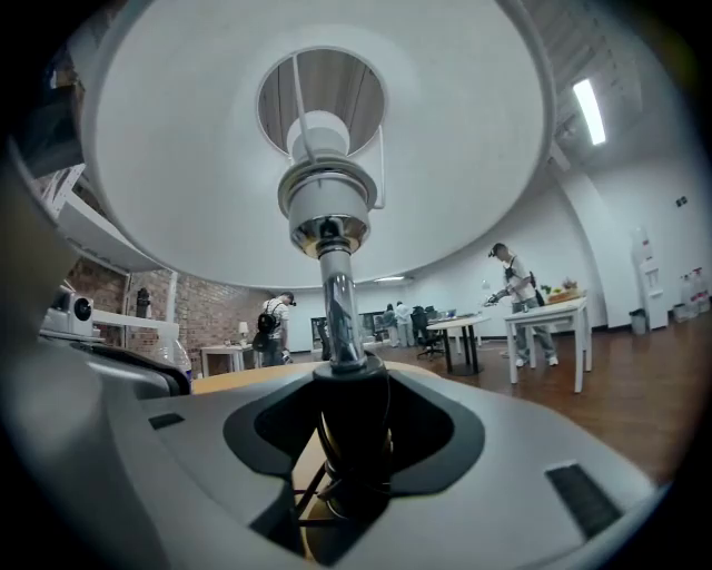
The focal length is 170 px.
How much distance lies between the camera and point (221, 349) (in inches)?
65.83

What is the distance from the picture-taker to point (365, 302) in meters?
5.38

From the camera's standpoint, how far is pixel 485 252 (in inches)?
120.89

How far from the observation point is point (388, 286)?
17.938 ft

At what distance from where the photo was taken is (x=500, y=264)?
276.9cm

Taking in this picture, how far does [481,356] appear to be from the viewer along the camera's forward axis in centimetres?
222.2

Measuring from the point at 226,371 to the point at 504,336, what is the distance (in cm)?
509.4

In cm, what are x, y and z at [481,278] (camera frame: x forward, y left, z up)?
(323.6, -280.5, 8.6)

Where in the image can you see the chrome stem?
[337, 295]

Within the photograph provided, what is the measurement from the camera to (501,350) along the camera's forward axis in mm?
2217

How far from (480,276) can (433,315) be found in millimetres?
1474

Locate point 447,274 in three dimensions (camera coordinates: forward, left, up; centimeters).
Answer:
(420.1, -249.3, 22.5)

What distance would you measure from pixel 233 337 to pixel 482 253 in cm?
519.3

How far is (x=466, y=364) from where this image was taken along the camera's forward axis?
207.5 cm
